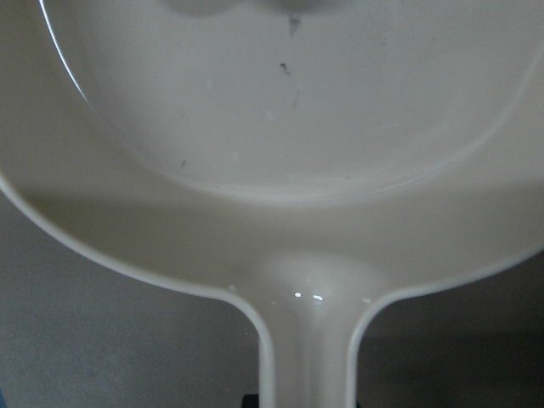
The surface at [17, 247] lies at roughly 19.2 centimetres from the camera.
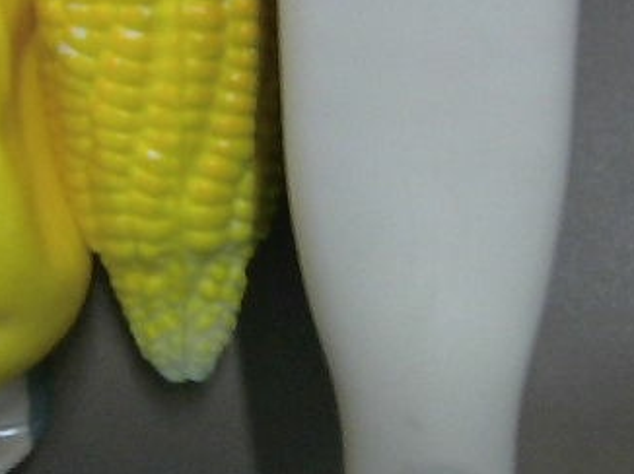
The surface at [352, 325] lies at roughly 11.3 centimetres from the camera.
